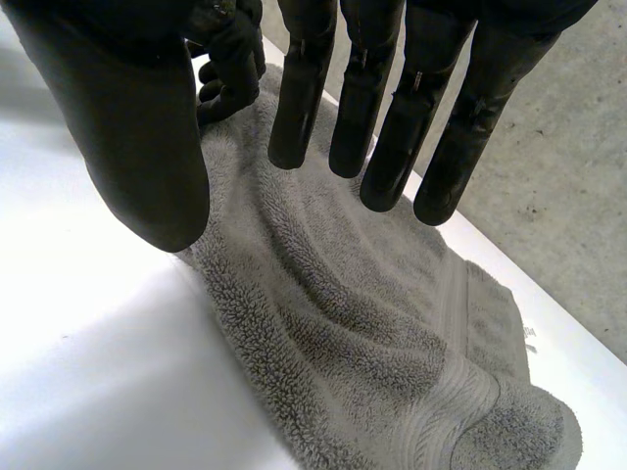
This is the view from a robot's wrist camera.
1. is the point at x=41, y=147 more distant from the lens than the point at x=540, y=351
no
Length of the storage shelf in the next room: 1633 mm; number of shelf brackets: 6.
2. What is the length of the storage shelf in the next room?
1633 mm
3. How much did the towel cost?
I can't tell from the photo how much the towel cost.
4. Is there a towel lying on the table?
Yes, a towel is lying on the table.
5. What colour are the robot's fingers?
Black
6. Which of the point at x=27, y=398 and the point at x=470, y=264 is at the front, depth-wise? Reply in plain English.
The point at x=27, y=398 is closer to the camera.
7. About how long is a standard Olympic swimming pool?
50 metres
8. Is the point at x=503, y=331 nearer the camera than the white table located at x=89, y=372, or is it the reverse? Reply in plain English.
It's the white table located at x=89, y=372.
